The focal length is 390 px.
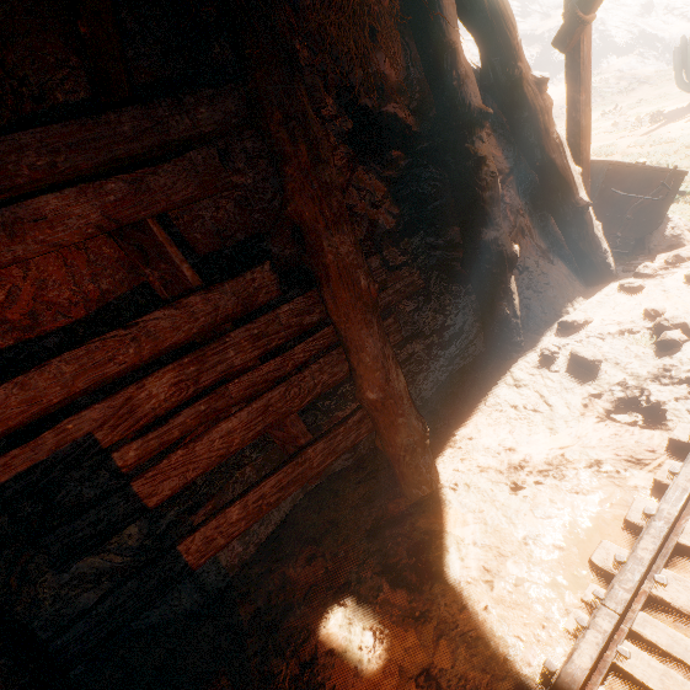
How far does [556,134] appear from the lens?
4171 mm

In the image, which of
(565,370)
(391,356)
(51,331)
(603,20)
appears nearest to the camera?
(51,331)

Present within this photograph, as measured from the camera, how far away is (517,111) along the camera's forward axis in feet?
13.0

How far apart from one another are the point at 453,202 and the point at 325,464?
280cm

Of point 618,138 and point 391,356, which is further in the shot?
point 618,138

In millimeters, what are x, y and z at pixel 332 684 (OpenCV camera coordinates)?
(-77, 1972, 2320)

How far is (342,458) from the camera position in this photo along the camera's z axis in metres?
4.01

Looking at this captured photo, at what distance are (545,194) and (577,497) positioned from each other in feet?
11.3

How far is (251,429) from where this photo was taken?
2.59m

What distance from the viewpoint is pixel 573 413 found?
3.66 metres

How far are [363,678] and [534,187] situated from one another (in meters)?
4.96

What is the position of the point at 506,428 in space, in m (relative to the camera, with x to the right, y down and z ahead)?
(1.49, 0.78, 3.74)

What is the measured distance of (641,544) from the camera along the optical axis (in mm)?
2358

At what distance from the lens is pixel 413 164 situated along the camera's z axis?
11.7 feet

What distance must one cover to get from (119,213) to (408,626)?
2.85 metres

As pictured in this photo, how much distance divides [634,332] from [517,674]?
3466 mm

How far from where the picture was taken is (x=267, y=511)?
273 centimetres

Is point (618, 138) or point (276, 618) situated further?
point (618, 138)

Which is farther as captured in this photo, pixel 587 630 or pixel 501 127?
pixel 501 127

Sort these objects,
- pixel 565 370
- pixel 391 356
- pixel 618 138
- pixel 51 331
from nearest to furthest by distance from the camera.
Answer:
pixel 51 331, pixel 391 356, pixel 565 370, pixel 618 138

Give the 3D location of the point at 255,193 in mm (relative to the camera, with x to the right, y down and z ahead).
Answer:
(-654, -1092, 2800)

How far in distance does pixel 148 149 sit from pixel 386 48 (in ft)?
4.44

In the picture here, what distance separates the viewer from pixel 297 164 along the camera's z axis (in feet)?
7.28
